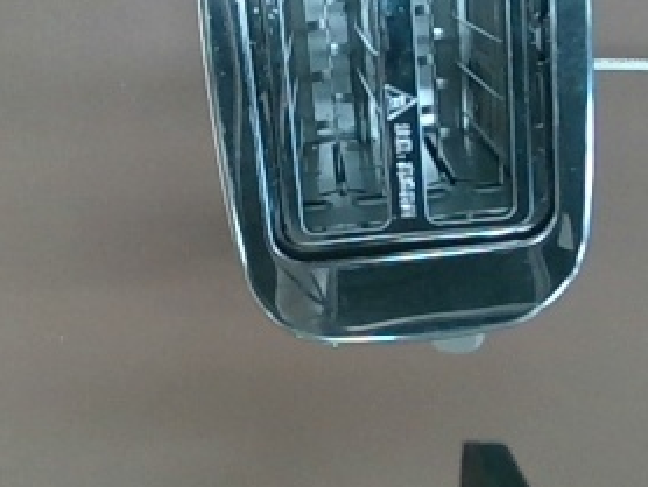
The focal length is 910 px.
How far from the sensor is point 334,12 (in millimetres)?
363

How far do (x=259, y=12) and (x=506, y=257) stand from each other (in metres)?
0.15

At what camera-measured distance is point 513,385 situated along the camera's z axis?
0.61 metres

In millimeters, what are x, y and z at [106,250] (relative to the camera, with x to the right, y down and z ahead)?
(-139, 4, 573)

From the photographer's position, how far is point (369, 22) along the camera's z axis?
0.36 meters

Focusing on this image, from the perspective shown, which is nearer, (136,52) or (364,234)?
(364,234)

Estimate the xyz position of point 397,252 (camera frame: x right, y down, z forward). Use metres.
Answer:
(0.030, 0.003, 0.387)

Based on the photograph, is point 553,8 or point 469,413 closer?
point 553,8

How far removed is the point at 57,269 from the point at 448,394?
0.27 m

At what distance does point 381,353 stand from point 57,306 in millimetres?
213

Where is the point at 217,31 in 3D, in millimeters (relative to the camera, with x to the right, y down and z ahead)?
(-42, -84, 350)

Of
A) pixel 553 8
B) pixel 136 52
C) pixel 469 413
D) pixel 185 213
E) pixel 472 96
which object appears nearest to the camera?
pixel 553 8

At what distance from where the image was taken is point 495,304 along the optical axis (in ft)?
1.30

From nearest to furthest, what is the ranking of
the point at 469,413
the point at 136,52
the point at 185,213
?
the point at 136,52 → the point at 185,213 → the point at 469,413

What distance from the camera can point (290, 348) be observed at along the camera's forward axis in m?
0.60

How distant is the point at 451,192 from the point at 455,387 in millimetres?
255

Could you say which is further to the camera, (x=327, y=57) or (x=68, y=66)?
(x=68, y=66)

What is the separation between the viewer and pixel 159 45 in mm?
531

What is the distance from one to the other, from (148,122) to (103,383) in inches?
7.11

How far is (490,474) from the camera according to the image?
14.2 centimetres

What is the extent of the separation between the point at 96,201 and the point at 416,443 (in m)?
0.27

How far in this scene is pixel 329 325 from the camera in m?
0.39

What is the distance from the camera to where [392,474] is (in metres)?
0.64
